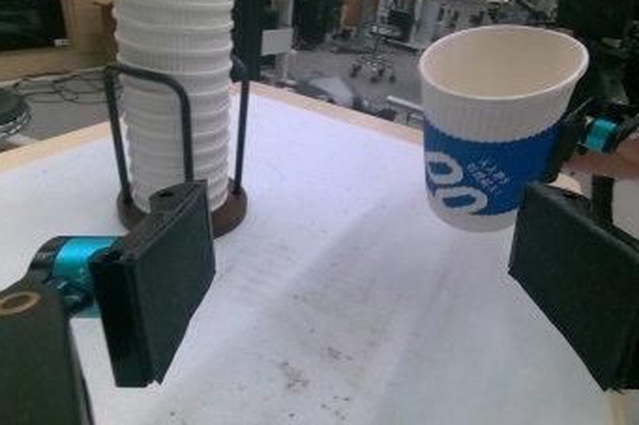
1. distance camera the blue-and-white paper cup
That's 0.212 m.
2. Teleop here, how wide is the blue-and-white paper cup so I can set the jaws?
My estimate is 0.066 m.
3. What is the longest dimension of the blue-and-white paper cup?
Looks like 0.105 m.
